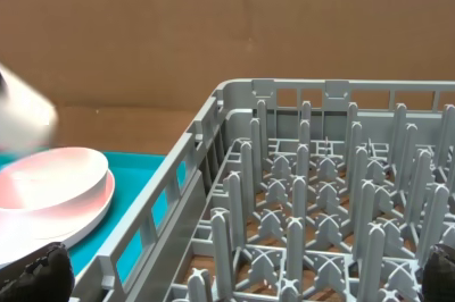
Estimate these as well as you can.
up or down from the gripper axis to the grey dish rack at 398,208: down
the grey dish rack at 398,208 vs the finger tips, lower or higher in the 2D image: higher
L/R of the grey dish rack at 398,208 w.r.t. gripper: right
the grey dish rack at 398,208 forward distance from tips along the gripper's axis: 24.8 cm
